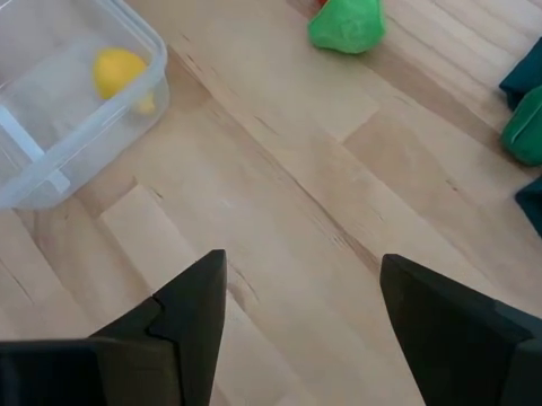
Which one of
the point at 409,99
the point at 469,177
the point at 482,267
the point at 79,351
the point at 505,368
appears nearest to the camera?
the point at 79,351

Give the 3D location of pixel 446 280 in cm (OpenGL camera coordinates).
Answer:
(4.2, -1.9, -8.9)

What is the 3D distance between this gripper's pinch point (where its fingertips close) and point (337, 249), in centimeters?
16.1

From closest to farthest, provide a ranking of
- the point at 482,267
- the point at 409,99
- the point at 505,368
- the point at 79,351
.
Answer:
the point at 79,351 < the point at 505,368 < the point at 482,267 < the point at 409,99

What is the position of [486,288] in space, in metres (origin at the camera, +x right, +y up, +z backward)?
(0.146, -0.058, -0.249)

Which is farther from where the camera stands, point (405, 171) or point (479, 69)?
point (479, 69)

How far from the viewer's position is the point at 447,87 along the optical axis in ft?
0.977

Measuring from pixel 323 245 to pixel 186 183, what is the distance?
0.382ft

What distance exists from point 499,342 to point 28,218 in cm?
32.9

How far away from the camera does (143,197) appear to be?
289 millimetres

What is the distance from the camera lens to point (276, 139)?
0.295 metres

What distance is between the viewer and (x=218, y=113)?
0.307 meters

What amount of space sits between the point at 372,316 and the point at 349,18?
21.8 centimetres

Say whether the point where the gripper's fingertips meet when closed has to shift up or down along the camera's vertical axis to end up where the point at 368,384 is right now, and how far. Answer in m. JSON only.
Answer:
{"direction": "down", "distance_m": 0.098}

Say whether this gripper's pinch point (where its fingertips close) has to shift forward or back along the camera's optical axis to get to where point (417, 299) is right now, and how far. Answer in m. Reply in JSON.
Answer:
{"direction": "back", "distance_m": 0.020}

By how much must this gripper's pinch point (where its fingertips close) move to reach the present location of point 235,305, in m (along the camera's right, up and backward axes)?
(-0.034, -0.053, -0.150)

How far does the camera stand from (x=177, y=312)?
0.223ft

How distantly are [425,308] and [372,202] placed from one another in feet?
0.636

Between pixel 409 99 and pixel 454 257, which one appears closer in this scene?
pixel 454 257

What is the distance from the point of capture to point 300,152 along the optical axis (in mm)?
290

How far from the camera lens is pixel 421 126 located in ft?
0.949

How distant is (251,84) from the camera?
0.313 m

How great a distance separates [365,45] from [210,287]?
0.267 m

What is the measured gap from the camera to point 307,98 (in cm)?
30.4

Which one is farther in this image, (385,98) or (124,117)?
(385,98)

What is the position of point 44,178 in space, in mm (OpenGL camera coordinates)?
(-147, 16, -235)

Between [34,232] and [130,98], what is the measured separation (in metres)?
0.142
